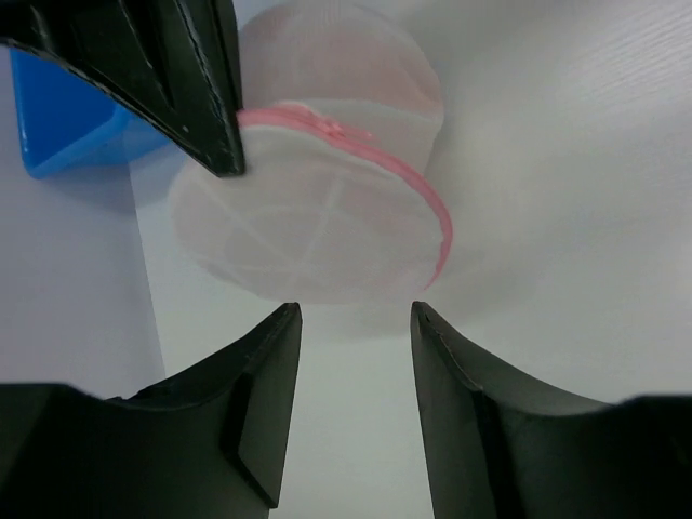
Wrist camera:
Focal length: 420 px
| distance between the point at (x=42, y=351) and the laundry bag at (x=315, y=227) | 52.5 centimetres |
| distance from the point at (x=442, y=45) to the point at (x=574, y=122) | 12.2 centimetres |
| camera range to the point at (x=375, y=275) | 22.0 centimetres |
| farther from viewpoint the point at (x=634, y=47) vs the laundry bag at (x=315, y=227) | the point at (x=634, y=47) |
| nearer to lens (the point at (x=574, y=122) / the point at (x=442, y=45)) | the point at (x=574, y=122) |
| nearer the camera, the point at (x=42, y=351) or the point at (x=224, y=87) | the point at (x=224, y=87) |
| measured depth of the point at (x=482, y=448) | 6.5 centimetres |
